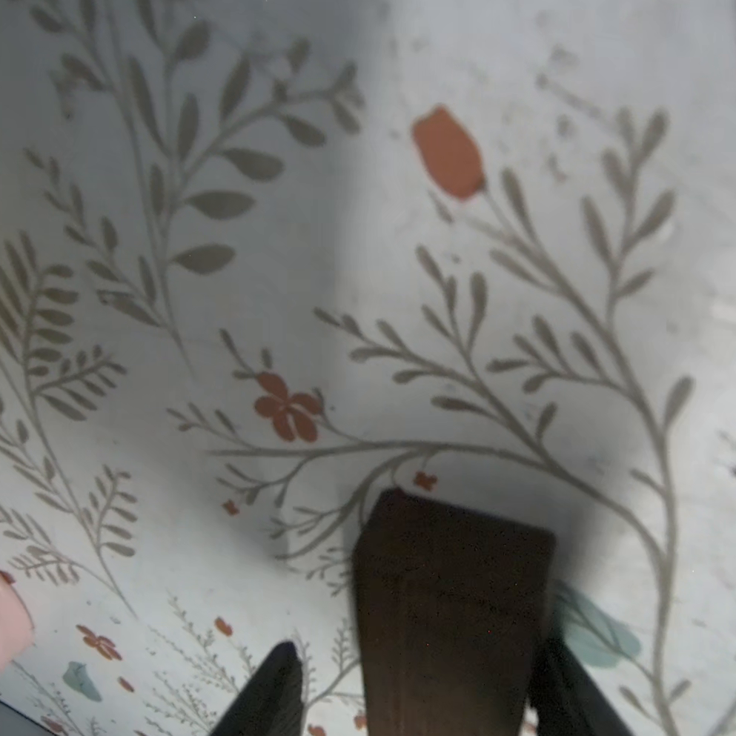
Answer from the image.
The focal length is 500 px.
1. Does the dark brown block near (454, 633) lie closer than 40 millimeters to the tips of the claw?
yes
